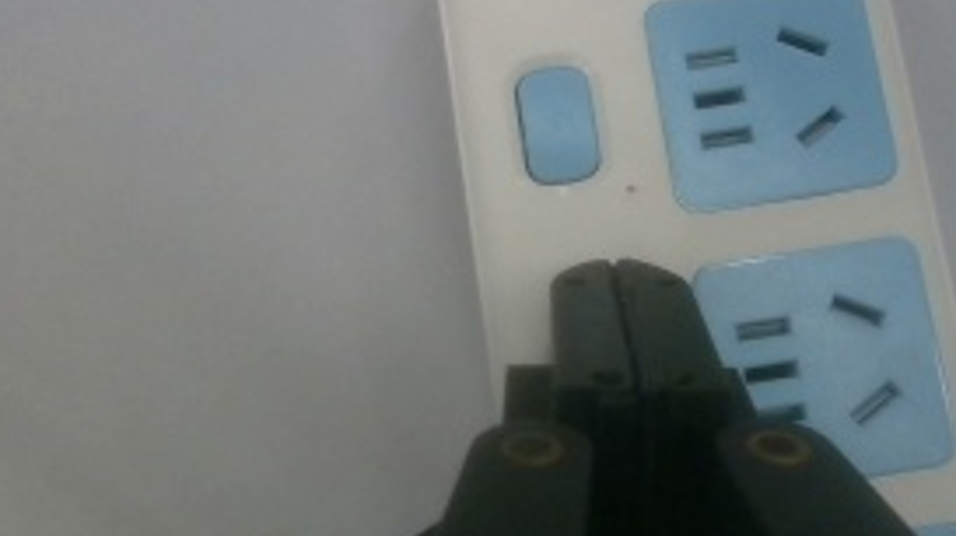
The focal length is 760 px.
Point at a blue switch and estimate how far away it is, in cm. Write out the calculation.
Pixel: (551, 124)
Opposite edges: (549, 66), (565, 184)
Span in pixels = sqrt((565 - 549)**2 + (184 - 66)**2) = 119 px
Physical span ~ 1.9 cm
Depth = focal length * physical span / span in pixels = 760 * 1.9 / 119 = 12.1 cm
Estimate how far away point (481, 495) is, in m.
0.064
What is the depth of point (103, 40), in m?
0.150
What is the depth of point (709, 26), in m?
0.118
